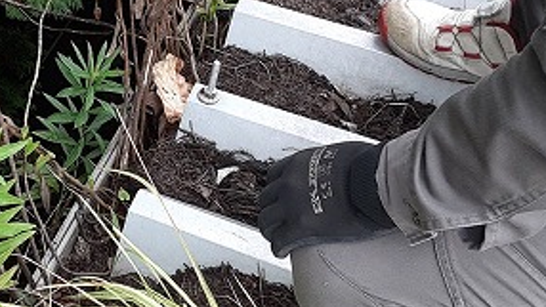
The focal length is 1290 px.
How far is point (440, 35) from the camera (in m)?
1.389
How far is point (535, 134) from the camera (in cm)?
98.0
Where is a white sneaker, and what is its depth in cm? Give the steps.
Pixel: (449, 35)
Opposite edges: (380, 29), (518, 42)
Size in the image = √((518 − 380)² + (42 − 29)²) = 139 px
True size ≈ 14.8 cm
Distance = focal length × true size / size in the image = 1290 × 14.8 / 139 = 137.4 cm
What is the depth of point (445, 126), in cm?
105.0
